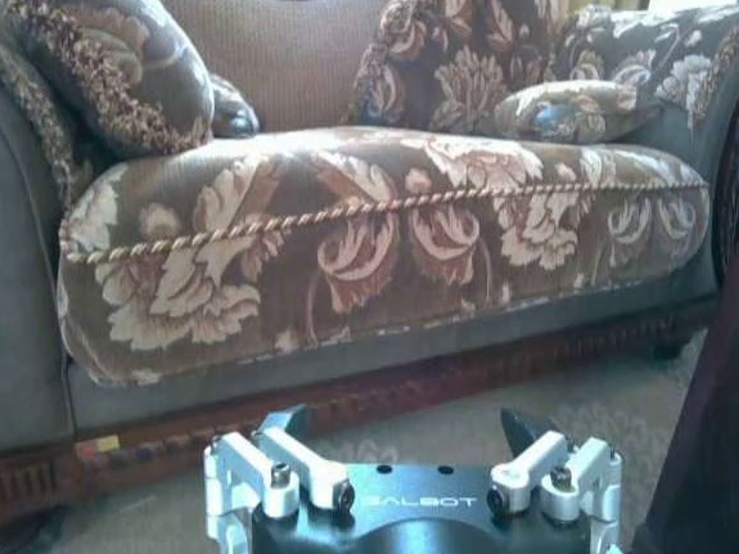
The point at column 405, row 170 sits 69.1 cm from the camera.
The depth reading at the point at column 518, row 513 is 12.2 cm.
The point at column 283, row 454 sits 14.8 cm from the camera.
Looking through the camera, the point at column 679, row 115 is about 102.3 cm away.
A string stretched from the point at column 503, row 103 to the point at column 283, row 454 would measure 121.7 cm.
